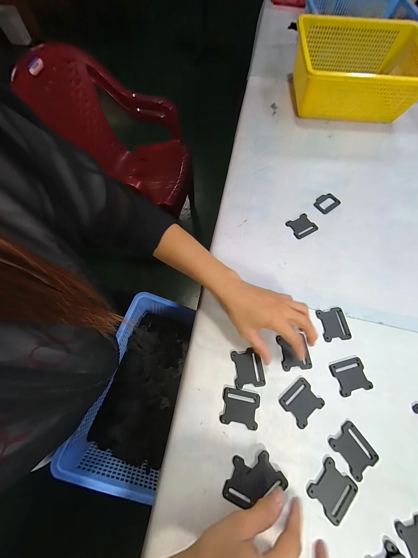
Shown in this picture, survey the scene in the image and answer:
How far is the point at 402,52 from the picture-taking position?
590 millimetres

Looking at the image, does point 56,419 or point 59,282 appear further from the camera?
point 56,419

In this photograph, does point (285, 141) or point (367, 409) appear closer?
point (367, 409)

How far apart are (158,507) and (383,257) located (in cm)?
51.7

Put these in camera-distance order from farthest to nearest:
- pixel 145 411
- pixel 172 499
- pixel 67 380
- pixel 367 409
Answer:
pixel 145 411
pixel 367 409
pixel 172 499
pixel 67 380

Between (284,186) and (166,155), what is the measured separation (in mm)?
785

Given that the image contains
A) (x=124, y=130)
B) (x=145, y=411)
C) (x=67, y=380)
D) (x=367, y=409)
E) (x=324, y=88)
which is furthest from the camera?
(x=124, y=130)

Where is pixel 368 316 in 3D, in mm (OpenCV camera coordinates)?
(266, 63, 331)

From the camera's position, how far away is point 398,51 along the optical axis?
593 millimetres

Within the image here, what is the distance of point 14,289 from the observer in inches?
5.65

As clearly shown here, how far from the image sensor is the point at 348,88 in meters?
0.481

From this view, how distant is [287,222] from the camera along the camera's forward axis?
396 millimetres

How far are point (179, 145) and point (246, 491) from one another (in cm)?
121.3

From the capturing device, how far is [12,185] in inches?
6.07

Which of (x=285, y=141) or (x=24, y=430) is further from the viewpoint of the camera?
(x=285, y=141)

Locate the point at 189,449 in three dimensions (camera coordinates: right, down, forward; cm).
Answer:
(-2.5, 22.2, 25.8)

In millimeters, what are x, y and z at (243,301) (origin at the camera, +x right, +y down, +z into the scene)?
(45, 30, 261)

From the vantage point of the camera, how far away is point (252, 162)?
0.454 meters

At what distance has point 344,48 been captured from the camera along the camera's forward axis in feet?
1.986

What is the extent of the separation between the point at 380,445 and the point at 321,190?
454 mm

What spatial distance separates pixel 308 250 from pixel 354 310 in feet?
0.418

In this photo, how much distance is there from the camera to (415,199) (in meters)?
0.431

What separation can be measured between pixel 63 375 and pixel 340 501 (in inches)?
13.83
